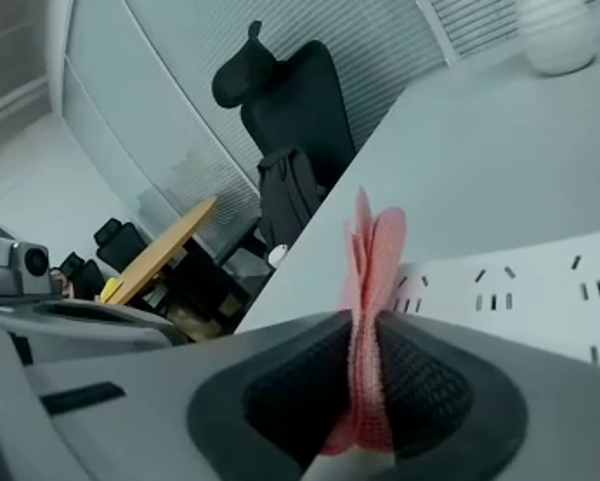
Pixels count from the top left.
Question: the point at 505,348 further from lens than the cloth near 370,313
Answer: no

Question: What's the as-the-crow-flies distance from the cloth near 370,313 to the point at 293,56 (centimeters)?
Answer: 80

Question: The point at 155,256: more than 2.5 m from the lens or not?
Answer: no

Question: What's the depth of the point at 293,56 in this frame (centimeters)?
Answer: 66

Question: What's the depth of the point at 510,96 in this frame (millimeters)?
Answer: 229

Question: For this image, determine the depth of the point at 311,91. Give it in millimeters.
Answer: 684

